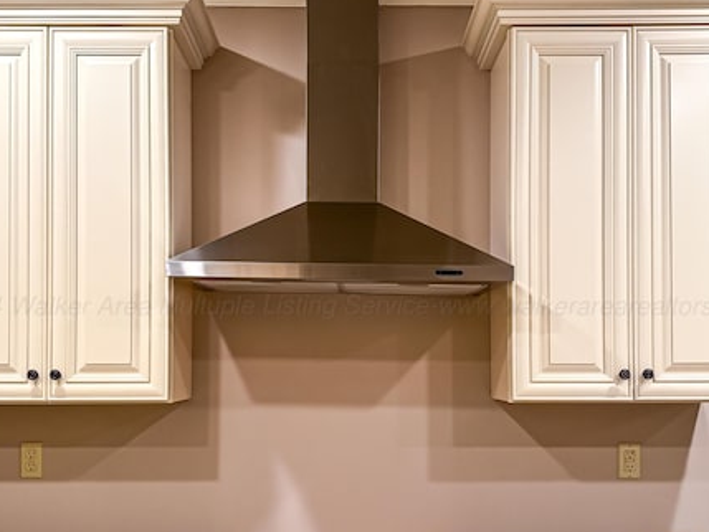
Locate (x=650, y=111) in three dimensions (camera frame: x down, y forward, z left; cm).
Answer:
(-42, 225, -82)

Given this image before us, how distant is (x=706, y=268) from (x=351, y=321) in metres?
1.05

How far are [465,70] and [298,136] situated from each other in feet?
1.89

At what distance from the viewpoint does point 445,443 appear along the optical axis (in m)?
2.52

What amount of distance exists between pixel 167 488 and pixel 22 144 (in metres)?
1.11

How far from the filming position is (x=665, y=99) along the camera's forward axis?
2252 mm

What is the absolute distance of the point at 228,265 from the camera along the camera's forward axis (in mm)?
2047

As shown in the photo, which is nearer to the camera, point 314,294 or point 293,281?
point 293,281

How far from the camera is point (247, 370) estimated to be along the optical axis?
2.52 m

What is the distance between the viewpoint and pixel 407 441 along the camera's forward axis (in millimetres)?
2517

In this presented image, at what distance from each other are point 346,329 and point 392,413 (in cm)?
30

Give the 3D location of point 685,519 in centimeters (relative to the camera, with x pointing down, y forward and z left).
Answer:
(80, 251, -105)

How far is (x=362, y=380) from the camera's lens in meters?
2.53

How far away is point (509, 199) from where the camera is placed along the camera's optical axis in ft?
7.37

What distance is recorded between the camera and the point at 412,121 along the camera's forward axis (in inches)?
103

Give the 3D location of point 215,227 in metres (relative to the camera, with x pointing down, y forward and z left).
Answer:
(-0.12, 2.56, 0.44)

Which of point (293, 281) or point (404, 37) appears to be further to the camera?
point (404, 37)

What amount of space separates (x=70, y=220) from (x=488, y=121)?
1.32m

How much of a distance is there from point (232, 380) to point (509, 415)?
89 centimetres

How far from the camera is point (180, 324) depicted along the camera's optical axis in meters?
2.34
